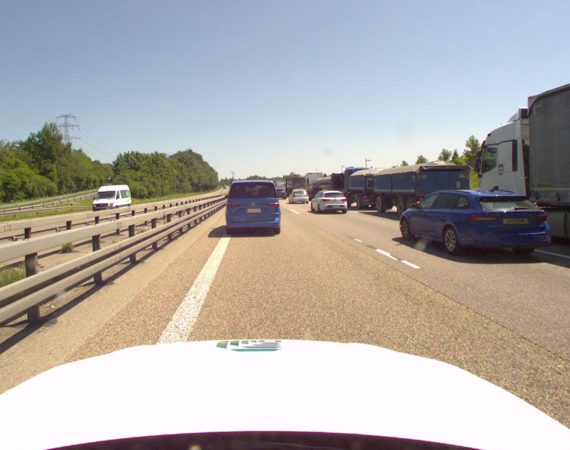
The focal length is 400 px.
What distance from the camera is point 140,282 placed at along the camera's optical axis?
6.66 metres

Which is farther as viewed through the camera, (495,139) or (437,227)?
(495,139)

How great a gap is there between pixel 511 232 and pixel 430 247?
233 centimetres

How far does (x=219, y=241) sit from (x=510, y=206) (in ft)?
24.1

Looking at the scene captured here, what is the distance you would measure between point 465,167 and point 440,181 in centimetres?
146

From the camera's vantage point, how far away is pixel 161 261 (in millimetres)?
8723

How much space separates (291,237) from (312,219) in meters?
7.80

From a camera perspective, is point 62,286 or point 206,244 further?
point 206,244

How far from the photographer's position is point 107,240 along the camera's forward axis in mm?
12929

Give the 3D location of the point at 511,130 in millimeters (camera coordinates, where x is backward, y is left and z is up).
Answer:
(-12667, -6709, 2851)

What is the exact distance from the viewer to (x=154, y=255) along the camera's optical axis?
9541mm

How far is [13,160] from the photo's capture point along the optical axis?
69.1 meters

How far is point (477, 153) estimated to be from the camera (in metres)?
13.9

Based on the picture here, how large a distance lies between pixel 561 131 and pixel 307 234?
7.38 m

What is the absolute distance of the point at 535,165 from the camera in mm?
11513

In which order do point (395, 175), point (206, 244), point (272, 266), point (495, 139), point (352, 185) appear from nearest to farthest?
point (272, 266)
point (206, 244)
point (495, 139)
point (395, 175)
point (352, 185)

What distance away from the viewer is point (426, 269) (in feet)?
25.7

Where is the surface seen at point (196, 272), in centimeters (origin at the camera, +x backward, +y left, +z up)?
(-745, 170, -86)

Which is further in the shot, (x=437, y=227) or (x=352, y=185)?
(x=352, y=185)

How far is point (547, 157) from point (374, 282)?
731cm

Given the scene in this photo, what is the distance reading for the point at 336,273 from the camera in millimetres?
7414

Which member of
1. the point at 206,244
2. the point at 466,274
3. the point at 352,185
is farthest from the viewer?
the point at 352,185

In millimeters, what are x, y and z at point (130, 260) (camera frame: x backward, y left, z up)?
(-8465, 3384, -770)
